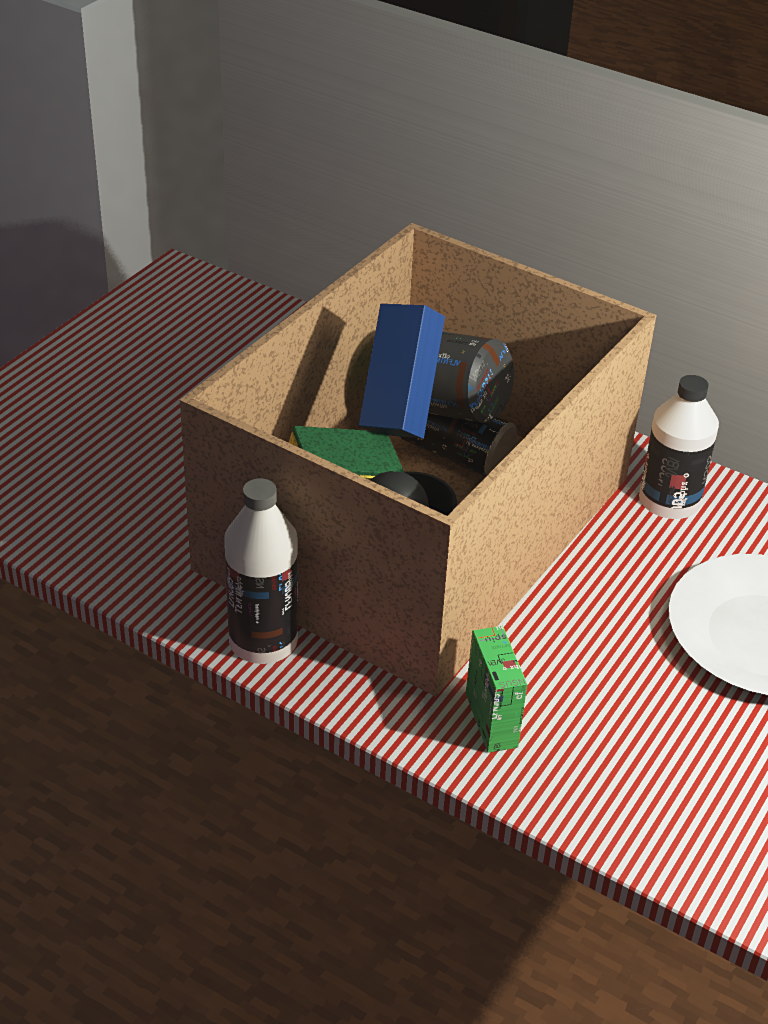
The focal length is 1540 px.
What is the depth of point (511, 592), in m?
1.541
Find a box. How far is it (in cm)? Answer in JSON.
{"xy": [495, 689], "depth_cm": 136.5}
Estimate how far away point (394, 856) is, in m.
2.403
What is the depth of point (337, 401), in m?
1.701
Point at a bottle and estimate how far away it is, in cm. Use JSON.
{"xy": [261, 578], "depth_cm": 142.0}
